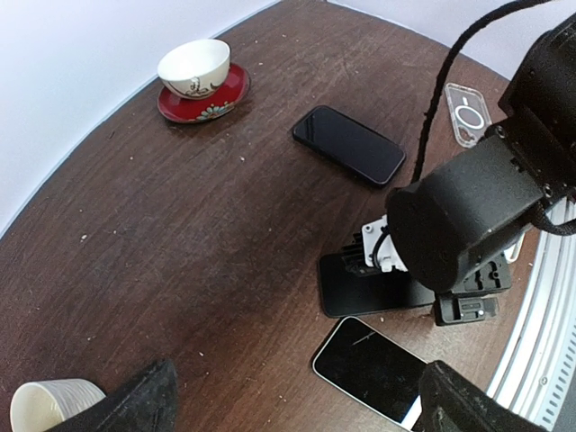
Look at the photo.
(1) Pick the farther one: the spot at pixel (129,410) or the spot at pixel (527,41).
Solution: spot at pixel (527,41)
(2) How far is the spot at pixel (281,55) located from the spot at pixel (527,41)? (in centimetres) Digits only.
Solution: 52.5
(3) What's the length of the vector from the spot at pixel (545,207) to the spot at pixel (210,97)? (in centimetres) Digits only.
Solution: 46.3
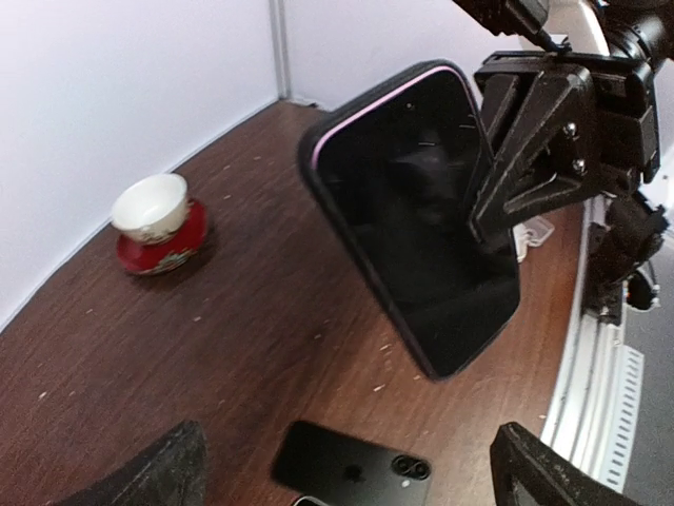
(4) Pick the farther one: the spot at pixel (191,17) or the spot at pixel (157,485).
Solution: spot at pixel (191,17)
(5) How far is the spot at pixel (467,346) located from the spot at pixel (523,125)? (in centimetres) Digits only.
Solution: 11.4
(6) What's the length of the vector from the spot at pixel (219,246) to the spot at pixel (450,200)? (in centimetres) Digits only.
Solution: 41.0
